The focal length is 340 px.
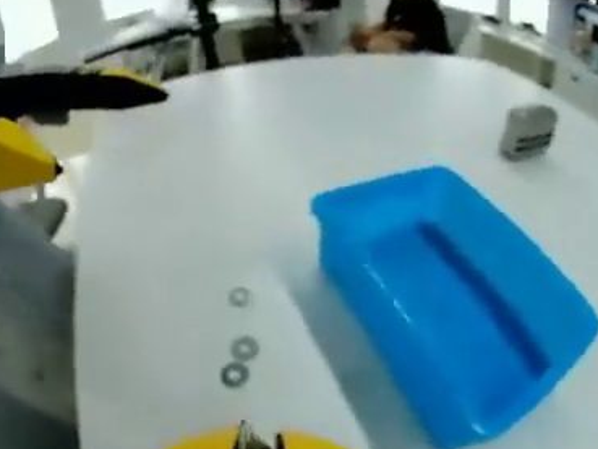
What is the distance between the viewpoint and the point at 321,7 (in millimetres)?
1979

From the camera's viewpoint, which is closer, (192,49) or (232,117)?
(232,117)

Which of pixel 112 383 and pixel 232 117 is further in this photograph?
pixel 232 117

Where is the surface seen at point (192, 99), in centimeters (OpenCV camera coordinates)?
(-17.3, -21.5, 53.2)

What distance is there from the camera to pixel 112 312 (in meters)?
0.207

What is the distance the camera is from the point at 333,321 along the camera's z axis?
208mm

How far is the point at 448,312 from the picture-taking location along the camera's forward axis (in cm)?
21.0

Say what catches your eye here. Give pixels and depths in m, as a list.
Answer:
- washers (247, 347): 0.192 m

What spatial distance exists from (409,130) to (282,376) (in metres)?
0.361

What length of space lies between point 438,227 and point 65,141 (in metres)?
2.900

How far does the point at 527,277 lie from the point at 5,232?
372mm

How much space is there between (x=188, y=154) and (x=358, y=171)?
19.0 centimetres

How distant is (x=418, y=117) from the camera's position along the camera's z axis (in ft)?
1.528

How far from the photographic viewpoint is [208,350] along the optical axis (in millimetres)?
189

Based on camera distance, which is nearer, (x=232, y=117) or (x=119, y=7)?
(x=232, y=117)

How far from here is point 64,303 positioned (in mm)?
221

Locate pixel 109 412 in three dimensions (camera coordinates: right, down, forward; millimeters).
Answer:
(-107, 106, 152)

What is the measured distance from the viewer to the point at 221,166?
35.2 cm
